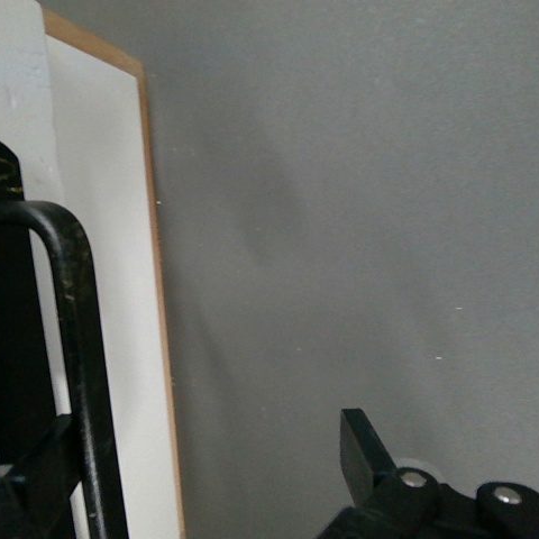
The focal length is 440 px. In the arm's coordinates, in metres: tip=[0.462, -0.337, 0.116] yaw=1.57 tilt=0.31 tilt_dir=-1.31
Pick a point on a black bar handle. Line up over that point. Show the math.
Black bar handle: pixel (71, 336)
Where the gripper would land: (283, 338)
Error right in the image ~ -0.026 m
Error up in the image ~ 0.052 m
Image right, in the arm's axes = (cos(yaw), sin(yaw)) = (cos(1.57), sin(1.57)) = (0.001, 1.000)
Image up, in the arm's axes = (-sin(yaw), cos(yaw)) = (-1.000, 0.001)
Move = error right * image right + error up * image up = -0.026 * (0.001, 1.000) + 0.052 * (-1.000, 0.001) = (-0.052, -0.026) m
Target = tip + move = (0.462, -0.337) + (-0.052, -0.026) = (0.410, -0.363) m
Distance to move = sqrt((-0.052)**2 + (-0.026)**2) = 0.058 m
Lined up before moving (within 0.02 m)? 0.058 >= 0.02, so no
